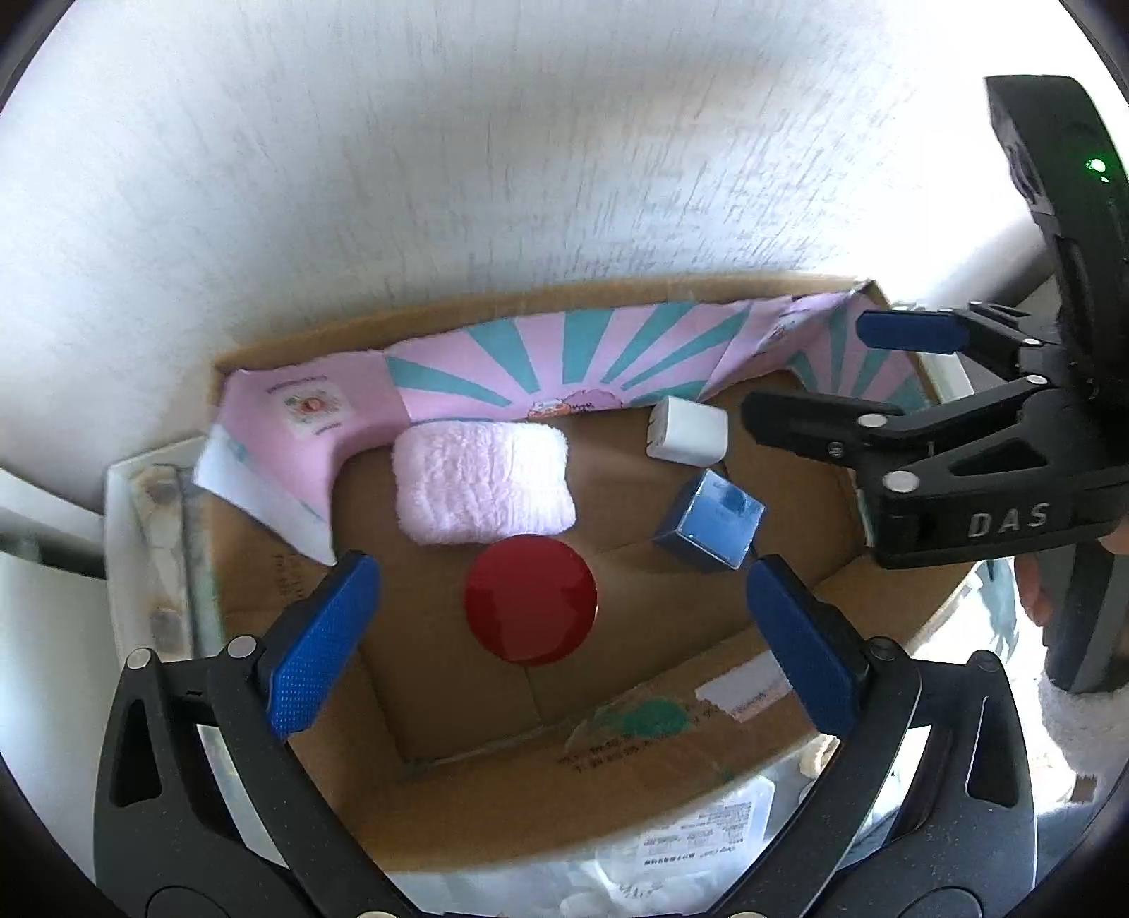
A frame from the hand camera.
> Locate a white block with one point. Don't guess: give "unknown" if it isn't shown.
(689, 429)
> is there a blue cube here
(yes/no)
yes
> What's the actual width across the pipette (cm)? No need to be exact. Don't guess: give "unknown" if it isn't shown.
unknown
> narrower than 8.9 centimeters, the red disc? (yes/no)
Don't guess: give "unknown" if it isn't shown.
yes
